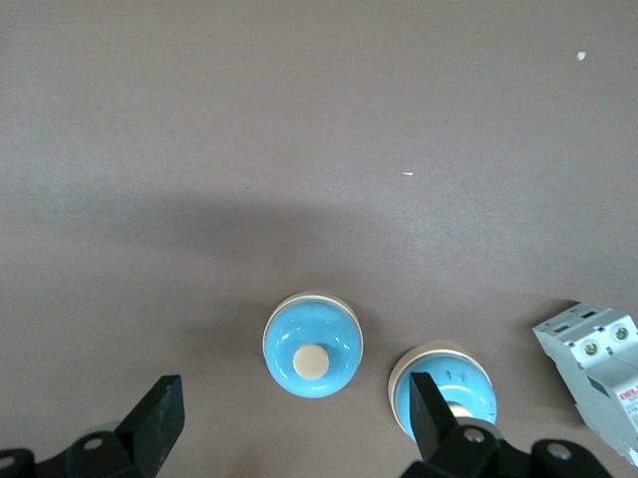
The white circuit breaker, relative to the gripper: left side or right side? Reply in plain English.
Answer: Right for the white circuit breaker.
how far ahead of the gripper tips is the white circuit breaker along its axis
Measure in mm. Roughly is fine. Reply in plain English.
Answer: Approximately 38 mm.
